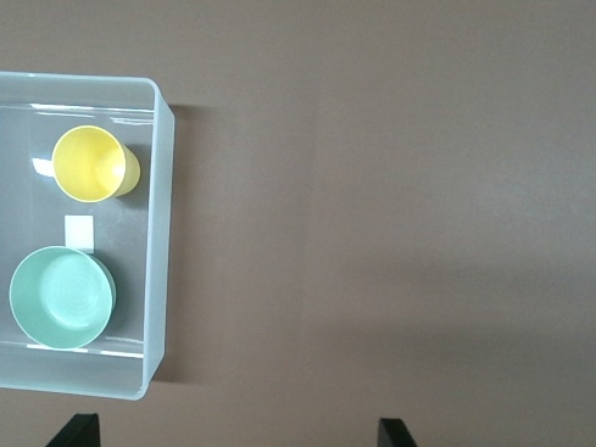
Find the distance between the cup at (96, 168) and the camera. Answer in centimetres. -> ~55.6 cm
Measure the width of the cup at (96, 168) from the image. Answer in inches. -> ~3.2 in
